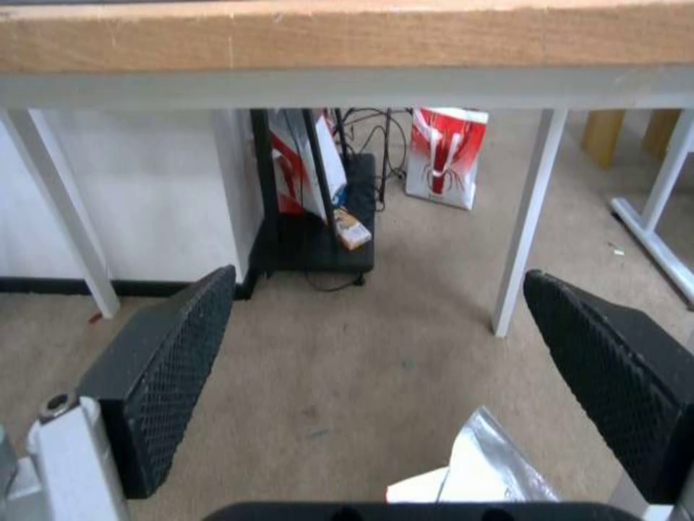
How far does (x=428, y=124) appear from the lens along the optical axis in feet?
4.624

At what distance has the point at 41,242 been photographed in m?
1.081

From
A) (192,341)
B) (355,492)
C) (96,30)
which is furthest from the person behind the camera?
(355,492)

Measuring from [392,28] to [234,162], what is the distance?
950mm

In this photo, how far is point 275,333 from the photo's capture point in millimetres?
1048

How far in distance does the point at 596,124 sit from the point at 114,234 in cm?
217.3

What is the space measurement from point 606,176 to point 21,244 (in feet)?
7.697

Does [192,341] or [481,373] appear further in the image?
[481,373]

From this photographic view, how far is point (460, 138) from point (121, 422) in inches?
56.63

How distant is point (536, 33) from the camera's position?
0.159m

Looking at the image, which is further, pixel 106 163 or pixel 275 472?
pixel 106 163

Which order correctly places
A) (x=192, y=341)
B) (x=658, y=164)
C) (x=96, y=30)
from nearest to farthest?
(x=192, y=341)
(x=96, y=30)
(x=658, y=164)

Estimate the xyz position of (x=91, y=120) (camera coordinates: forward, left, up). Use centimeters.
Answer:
(89.1, 66.0, 27.9)

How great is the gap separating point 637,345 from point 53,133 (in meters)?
1.218

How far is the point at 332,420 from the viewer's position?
863mm

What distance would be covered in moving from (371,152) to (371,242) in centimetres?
74.1

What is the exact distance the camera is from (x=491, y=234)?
4.514 ft

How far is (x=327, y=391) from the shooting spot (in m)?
0.917

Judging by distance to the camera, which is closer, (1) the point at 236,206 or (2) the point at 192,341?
(2) the point at 192,341

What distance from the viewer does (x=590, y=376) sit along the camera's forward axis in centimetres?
9.1

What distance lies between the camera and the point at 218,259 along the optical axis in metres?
1.081

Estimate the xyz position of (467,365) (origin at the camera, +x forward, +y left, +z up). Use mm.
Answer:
(961, -326, -207)

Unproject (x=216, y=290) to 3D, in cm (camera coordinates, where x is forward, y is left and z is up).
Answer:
(9.8, 3.7, -0.5)
